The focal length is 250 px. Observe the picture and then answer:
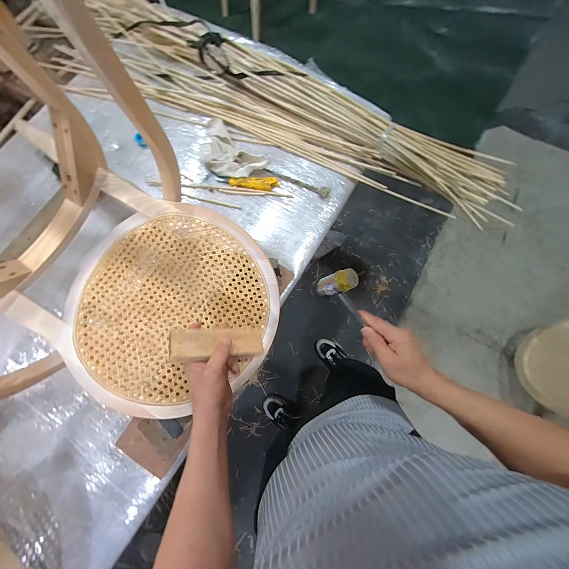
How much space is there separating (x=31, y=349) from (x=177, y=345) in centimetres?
53.2

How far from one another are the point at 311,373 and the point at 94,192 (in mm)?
1189

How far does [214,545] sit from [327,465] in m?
0.168

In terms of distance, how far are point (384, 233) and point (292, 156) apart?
1.041 meters

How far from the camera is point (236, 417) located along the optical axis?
1.286 metres

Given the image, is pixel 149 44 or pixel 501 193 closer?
pixel 501 193

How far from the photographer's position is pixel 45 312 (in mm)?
518

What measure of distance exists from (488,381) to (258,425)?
1.184 m

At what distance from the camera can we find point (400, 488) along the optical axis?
0.223m

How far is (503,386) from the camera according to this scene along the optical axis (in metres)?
1.228

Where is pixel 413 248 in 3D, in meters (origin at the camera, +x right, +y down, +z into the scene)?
(0.768, -0.214, 1.466)

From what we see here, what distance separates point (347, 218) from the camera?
1496mm

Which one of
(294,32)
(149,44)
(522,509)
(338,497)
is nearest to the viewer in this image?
(522,509)

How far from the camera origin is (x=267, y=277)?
1.830 ft

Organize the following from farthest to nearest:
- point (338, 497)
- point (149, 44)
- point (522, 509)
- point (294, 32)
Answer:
1. point (294, 32)
2. point (149, 44)
3. point (338, 497)
4. point (522, 509)

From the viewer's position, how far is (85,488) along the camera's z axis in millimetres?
553

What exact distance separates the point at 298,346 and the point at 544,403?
42.26 inches

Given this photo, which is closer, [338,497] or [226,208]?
[338,497]

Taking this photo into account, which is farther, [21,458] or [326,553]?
[21,458]

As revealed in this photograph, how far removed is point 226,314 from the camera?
56.1 cm

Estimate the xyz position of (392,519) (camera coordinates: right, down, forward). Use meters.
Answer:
(0.089, 0.193, 0.203)

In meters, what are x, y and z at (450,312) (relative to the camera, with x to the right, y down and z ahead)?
(0.928, 0.157, 1.377)

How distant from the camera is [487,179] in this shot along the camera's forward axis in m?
0.619
